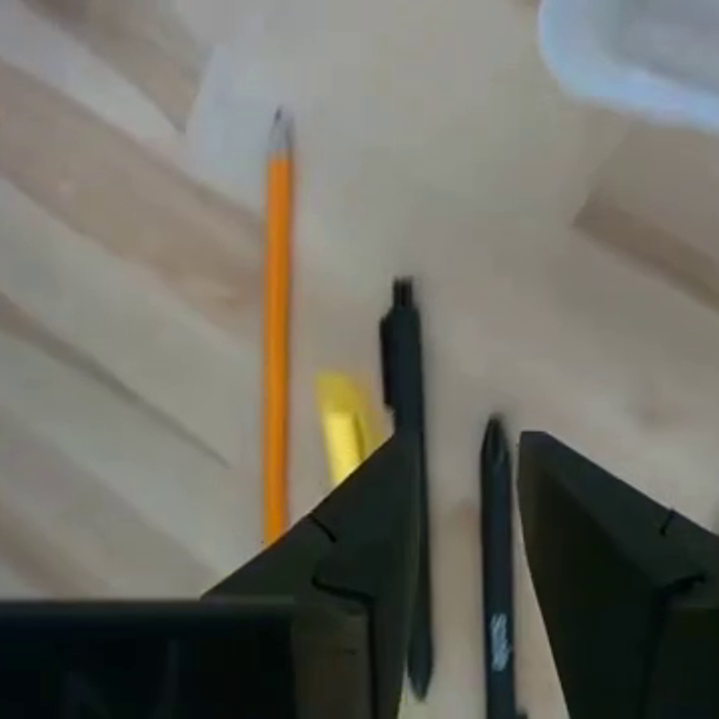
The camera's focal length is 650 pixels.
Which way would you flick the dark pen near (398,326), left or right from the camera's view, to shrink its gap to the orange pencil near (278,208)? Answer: left
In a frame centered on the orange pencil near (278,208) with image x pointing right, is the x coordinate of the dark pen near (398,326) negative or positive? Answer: positive
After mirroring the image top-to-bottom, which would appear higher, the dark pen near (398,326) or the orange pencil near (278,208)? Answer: the dark pen
